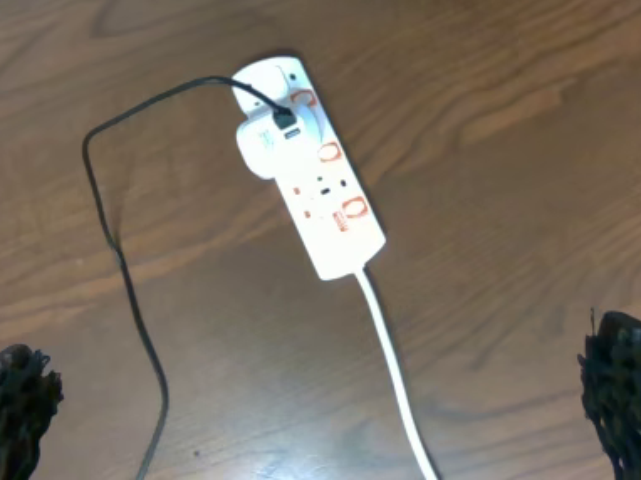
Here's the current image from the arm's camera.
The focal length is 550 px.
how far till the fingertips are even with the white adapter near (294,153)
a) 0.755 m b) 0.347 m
b
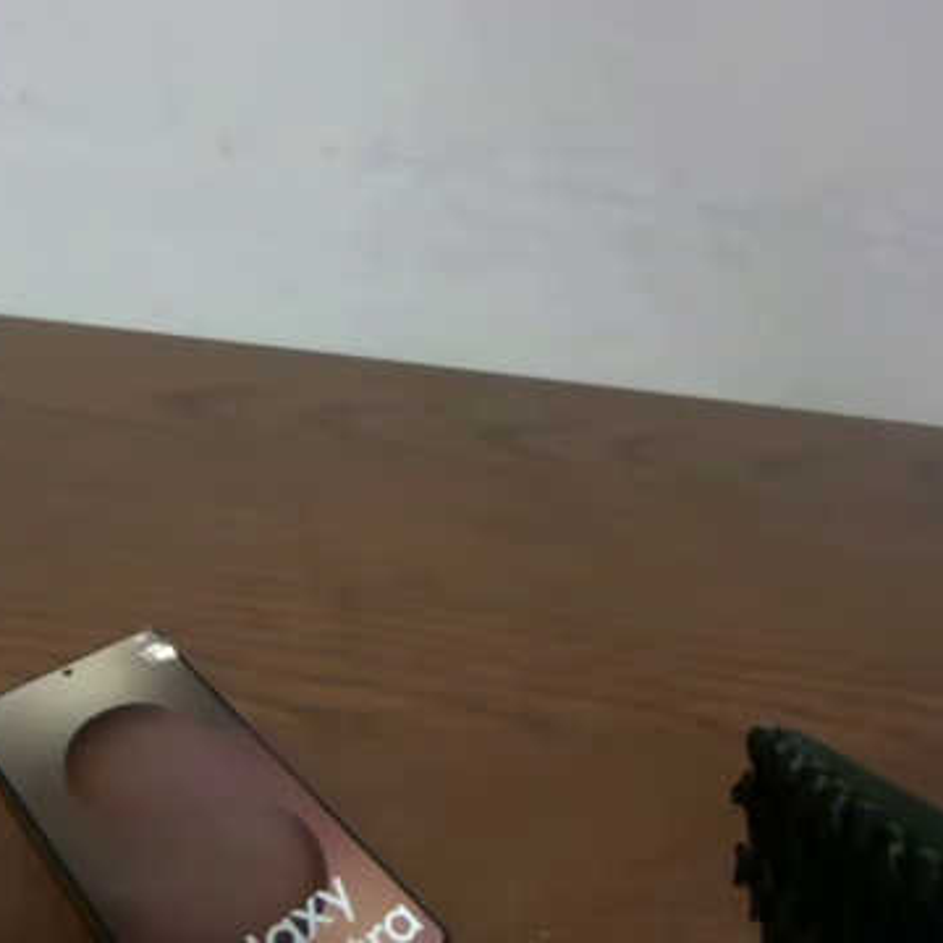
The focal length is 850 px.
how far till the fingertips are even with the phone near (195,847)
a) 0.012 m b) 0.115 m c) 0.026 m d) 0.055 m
b
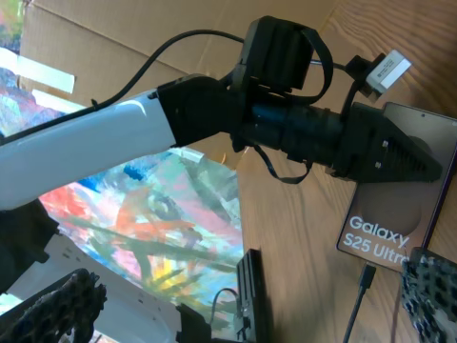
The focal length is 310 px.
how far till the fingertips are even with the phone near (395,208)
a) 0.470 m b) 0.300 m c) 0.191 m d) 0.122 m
c
